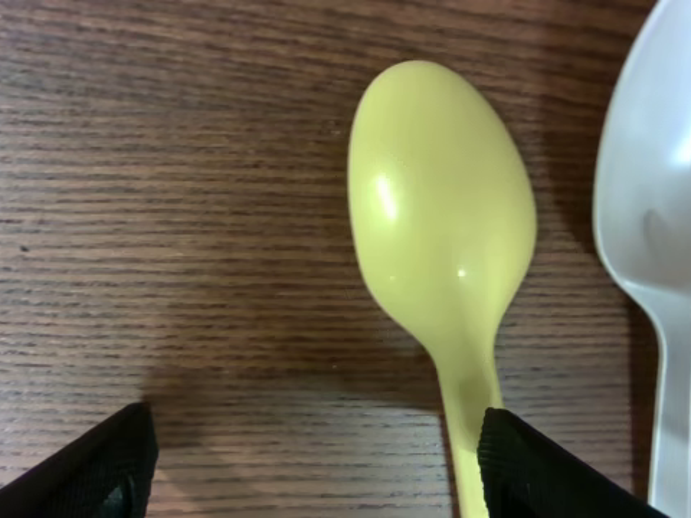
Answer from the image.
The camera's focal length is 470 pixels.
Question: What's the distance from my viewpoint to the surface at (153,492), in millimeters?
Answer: 99 millimeters

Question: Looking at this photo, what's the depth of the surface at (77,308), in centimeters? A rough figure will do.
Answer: 9 centimeters

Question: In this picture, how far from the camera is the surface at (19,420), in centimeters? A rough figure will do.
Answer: 9 centimeters

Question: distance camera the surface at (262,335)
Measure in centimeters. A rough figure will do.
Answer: 9 centimeters

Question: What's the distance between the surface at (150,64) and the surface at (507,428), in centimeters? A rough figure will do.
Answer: 9 centimeters

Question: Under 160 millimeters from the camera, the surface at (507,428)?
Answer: yes

